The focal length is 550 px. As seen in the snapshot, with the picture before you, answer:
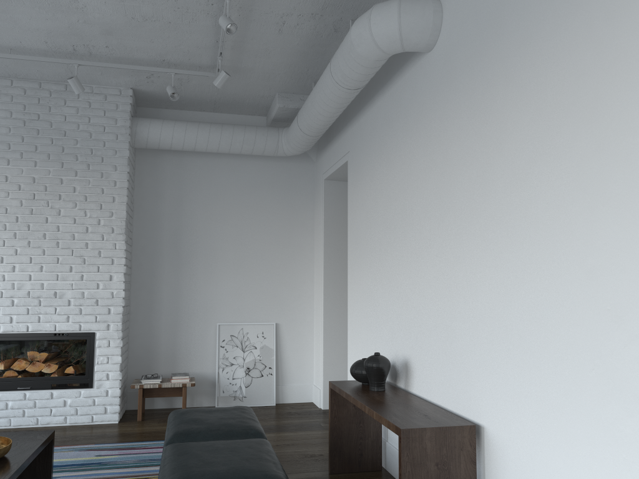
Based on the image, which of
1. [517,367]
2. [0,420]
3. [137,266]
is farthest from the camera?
[137,266]

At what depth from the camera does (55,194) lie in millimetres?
5199

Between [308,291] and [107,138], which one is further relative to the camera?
[308,291]

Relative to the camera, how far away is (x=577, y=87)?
80.9 inches

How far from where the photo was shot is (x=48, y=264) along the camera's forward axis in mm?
5147

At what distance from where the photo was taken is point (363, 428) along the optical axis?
384 centimetres

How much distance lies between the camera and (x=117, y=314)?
206 inches

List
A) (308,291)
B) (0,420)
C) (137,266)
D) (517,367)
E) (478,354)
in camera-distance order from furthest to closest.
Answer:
(308,291) → (137,266) → (0,420) → (478,354) → (517,367)

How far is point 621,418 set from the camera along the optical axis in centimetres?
180

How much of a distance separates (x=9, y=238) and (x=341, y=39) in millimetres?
3478

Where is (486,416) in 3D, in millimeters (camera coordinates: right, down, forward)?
(790, 837, 2619)

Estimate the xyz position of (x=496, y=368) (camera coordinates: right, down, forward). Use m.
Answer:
(0.81, 0.60, 2.54)

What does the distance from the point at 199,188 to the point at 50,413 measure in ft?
8.70

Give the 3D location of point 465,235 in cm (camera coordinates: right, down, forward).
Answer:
(75, -2, 287)

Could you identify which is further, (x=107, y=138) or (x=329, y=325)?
(x=329, y=325)

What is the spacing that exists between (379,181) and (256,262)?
2376mm

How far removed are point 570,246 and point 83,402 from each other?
15.1 ft

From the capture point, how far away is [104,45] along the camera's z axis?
178 inches

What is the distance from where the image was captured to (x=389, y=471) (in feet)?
12.5

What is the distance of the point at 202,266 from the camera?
6035mm

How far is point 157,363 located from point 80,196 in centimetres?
190

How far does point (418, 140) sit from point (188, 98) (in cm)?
311

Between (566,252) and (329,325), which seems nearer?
(566,252)
